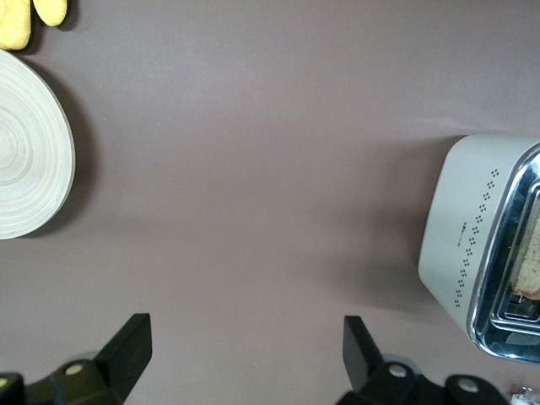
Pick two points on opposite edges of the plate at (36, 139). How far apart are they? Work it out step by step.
Physical size ≈ 23.3 cm
Edges: (37, 75), (37, 228)
Size in pixels = 228 - 75 = 153 px
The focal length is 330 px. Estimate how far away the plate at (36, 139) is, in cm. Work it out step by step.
Distance = focal length · physical size / size in pixels = 330 · 23.3 / 153 = 50.3 cm
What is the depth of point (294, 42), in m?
0.47
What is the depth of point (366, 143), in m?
0.49
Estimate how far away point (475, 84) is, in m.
0.46
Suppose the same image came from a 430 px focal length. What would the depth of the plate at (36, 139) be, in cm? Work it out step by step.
Distance = focal length · physical size / size in pixels = 430 · 23.3 / 153 = 65.5 cm
